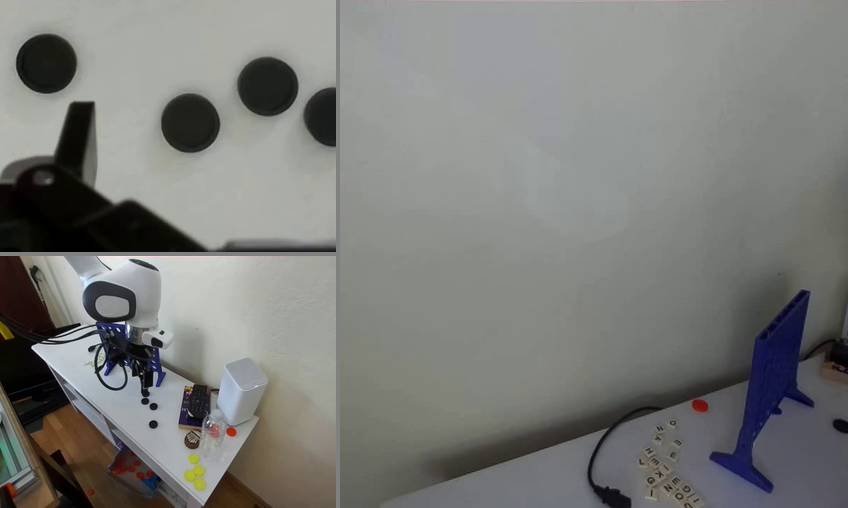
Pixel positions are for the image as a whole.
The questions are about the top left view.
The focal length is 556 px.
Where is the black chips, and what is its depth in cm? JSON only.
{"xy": [267, 85], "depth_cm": 28.9}
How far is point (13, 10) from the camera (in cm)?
28.9
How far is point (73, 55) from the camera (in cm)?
28.8
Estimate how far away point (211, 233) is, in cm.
30.8
